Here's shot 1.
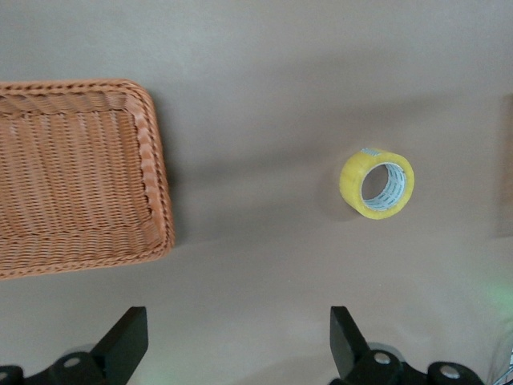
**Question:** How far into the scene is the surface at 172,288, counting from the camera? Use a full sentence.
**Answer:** The distance from the camera to the surface at 172,288 is 0.530 m.

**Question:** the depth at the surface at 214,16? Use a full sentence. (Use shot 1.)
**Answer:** The estimated depth of the surface at 214,16 from the camera is 0.419 m.

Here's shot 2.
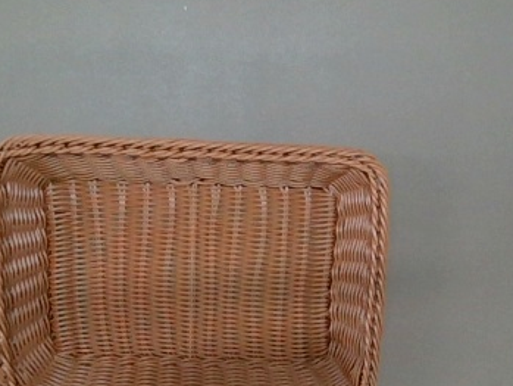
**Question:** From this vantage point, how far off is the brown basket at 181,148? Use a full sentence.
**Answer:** Judging by eye, the brown basket at 181,148 is 0.481 m from the camera.

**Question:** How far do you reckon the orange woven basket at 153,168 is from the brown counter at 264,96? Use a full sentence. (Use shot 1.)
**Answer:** The distance separating the orange woven basket at 153,168 and the brown counter at 264,96 is roughly 0.194 m.

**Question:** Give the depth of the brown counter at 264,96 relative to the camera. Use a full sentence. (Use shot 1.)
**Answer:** The camera sees the brown counter at 264,96 at a depth of 0.464 m.

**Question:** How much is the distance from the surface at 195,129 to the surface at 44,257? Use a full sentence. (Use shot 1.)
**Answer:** The distance of the surface at 195,129 from the surface at 44,257 is about 0.277 m.

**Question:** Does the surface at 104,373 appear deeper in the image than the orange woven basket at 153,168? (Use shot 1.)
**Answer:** No.

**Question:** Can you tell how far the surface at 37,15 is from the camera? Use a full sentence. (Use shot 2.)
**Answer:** The surface at 37,15 has a depth from the camera of 0.526 m.

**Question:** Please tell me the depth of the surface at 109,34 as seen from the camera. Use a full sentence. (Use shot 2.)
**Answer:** The picture puts the surface at 109,34 at a depth of 0.531 m.

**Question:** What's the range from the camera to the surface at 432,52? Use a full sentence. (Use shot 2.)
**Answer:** The z-distance from the camera to the surface at 432,52 is 0.550 m.

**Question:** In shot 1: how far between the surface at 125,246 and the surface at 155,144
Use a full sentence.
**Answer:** The distance from the surface at 125,246 to the surface at 155,144 is 0.163 m.

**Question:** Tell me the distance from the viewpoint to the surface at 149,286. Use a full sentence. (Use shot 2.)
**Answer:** The distance from the camera to the surface at 149,286 is 0.542 m.

